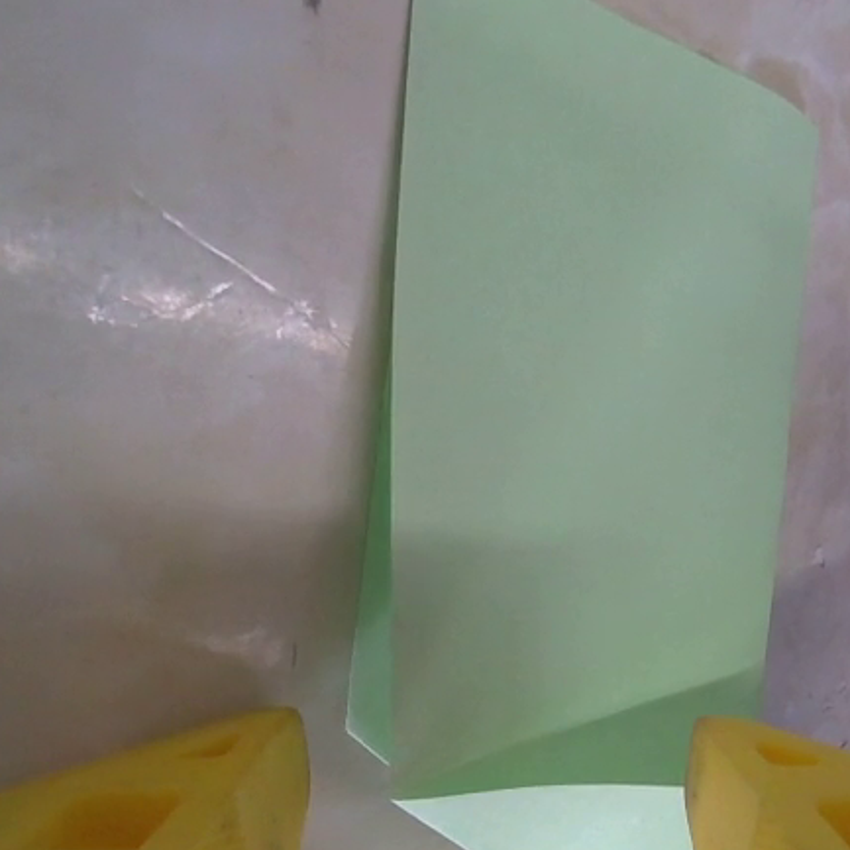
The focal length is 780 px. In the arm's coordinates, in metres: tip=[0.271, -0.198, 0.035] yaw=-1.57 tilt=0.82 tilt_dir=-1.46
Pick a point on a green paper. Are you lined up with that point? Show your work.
Green paper: at (603, 236)
Going straight down, the gripper lands at: (414, 696)
Error right in the picture ≈ 0.041 m
Error up in the picture ≈ 0.056 m
Picture right, in the arm's axes = (cos(yaw), sin(yaw)) = (cos(-1.57), sin(-1.57)) = (0.001, -1.000)
Picture up, in the arm's axes = (-sin(yaw), cos(yaw)) = (1.000, 0.001)
Move = error right × picture right + error up × picture up = 0.041 × (0.001, -1.000) + 0.056 × (1.000, 0.001) = (0.056, -0.041) m
New position = tip + move = (0.271, -0.198) + (0.056, -0.041) = (0.327, -0.239) m
Distance to move = √(0.056² + (-0.041)²) = 0.069 m
Lined up (within 0.02 m)? 0.069 ≥ 0.02, so no
